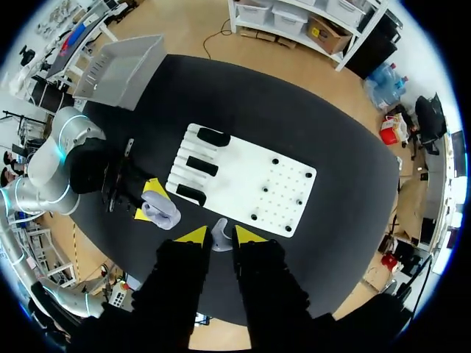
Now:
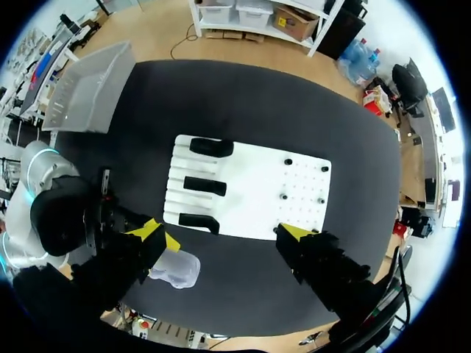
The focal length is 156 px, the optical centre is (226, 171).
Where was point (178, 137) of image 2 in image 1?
[190, 124]
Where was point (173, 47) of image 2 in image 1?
[207, 38]
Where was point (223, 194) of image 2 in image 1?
[214, 175]
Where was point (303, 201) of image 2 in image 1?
[282, 198]
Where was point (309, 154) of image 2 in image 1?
[297, 159]
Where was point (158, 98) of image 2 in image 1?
[181, 90]
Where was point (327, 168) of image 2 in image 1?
[311, 175]
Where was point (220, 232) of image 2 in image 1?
[204, 206]
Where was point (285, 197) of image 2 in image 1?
[265, 190]
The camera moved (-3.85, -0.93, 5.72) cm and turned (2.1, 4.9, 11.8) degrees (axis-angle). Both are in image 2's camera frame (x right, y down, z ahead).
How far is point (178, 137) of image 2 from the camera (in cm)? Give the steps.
In image 1: (190, 124)
Lens distortion: small
Corrected for the turn = (190, 124) rotated by (-2.1, -4.9, -11.8) degrees = (168, 139)
Parallax in x = 168 - 178 = -10 px
Pixels from centre = 168 - 226 = -58 px
Depth = (focal length * move right - pixels from centre * move ahead) / parallax = (156 * (-3.85) - (-58) * 5.72) / (-10) = (-600.6 - (-331.76)) / (-10) = -268.84 / (-10) = 26.9 cm
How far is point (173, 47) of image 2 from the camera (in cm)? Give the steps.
In image 1: (207, 38)
Lens distortion: too large to triangulate
Depth by eye ≈ 112.7 cm
